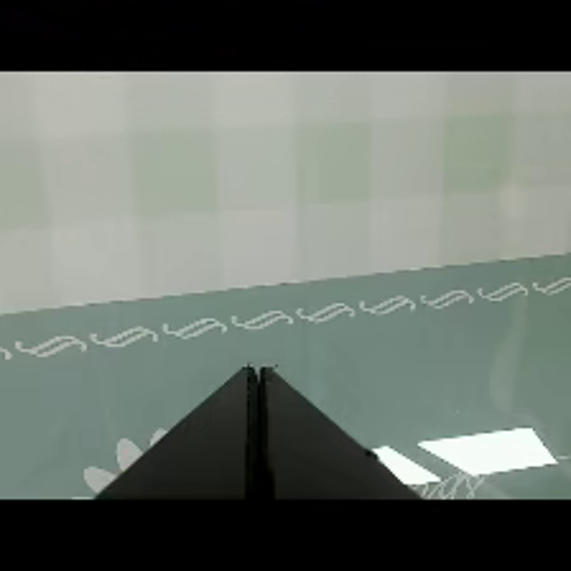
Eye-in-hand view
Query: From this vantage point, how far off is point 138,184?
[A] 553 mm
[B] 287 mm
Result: B
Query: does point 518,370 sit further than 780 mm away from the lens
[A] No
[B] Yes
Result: A
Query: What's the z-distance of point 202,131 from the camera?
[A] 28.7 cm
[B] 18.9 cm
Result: A
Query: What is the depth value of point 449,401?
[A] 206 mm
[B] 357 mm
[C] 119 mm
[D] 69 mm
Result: B
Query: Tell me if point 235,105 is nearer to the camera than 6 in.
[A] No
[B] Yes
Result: A
